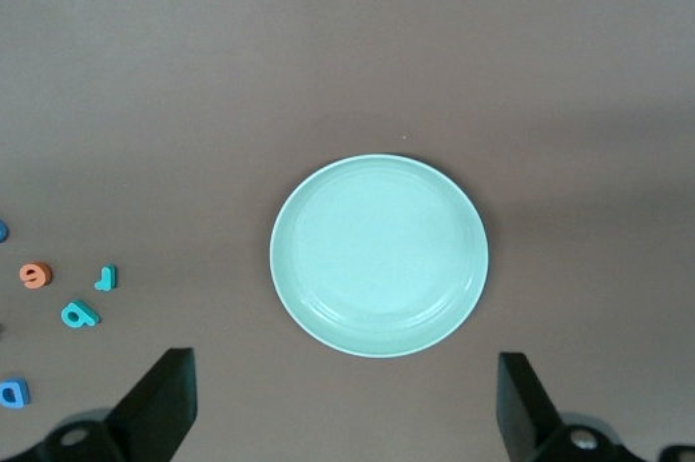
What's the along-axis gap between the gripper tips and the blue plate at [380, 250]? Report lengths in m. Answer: 0.323 m
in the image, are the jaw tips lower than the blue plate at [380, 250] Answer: Yes
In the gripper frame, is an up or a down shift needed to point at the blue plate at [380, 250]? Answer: Down
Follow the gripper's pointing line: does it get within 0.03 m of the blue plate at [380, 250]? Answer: No
